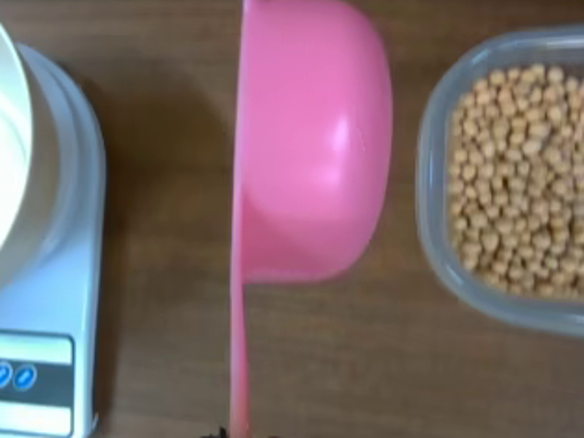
Between the point at 199,322 and the point at 449,78, the lens is nearest to the point at 449,78.
Between the point at 215,205 and the point at 551,212, the lens is nearest to the point at 551,212.
The point at 210,56 lies at roughly 33.9 cm from the camera.
The camera depth at the point at 416,60 is 32.8 cm.
From the lens, the point at 421,103 is about 32.4 cm away.
A straight line from the point at 421,103 to the point at 416,60 would be 2.4 cm long.
